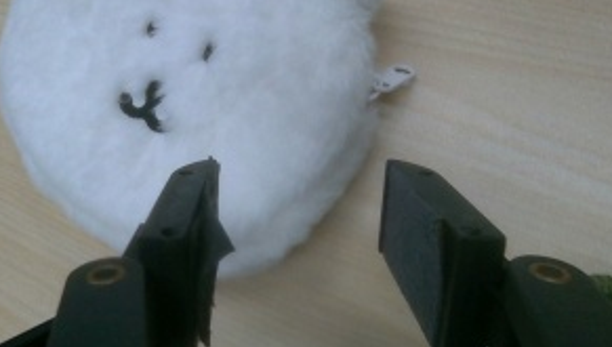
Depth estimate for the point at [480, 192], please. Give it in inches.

6

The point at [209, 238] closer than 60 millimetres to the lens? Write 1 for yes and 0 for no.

0

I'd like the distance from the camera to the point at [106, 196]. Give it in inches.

6

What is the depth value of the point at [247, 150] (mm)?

136

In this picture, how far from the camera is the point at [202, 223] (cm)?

8

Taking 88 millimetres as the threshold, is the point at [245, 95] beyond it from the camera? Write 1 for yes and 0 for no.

1

